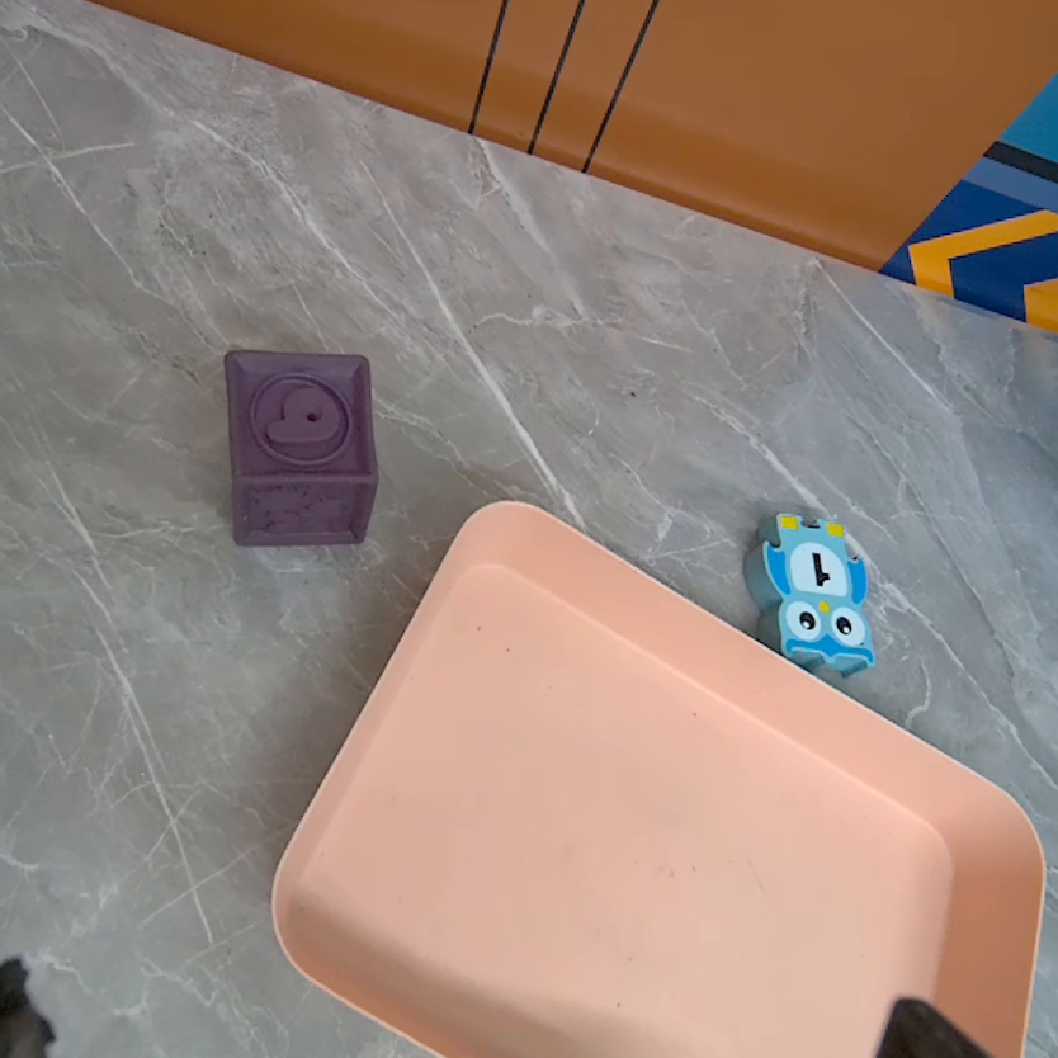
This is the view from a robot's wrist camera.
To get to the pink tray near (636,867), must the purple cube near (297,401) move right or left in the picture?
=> right
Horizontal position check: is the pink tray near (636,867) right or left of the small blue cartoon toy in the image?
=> left
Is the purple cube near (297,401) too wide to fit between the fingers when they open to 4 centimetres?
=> Yes
